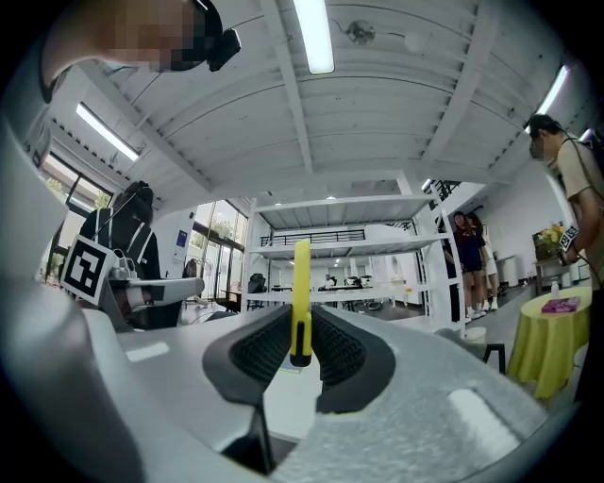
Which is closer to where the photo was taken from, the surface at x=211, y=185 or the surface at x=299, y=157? The surface at x=299, y=157.
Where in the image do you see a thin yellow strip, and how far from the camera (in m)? x=302, y=301, 0.09 m
